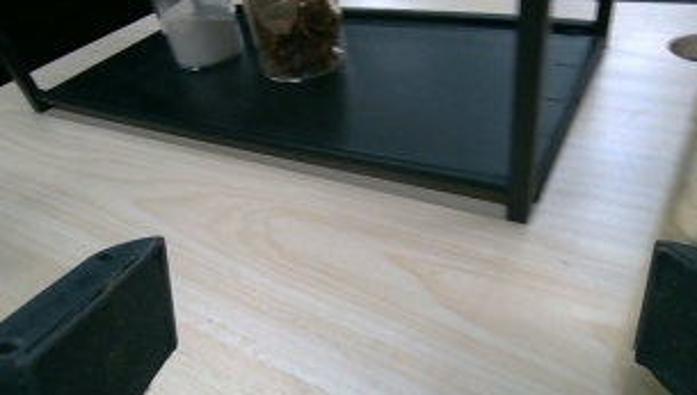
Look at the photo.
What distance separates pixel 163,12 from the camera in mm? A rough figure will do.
around 379 mm

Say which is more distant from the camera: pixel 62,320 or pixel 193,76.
pixel 193,76

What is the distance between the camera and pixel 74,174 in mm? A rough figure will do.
around 322 mm

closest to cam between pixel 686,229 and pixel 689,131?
pixel 686,229

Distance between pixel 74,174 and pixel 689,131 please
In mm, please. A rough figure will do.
around 363 mm

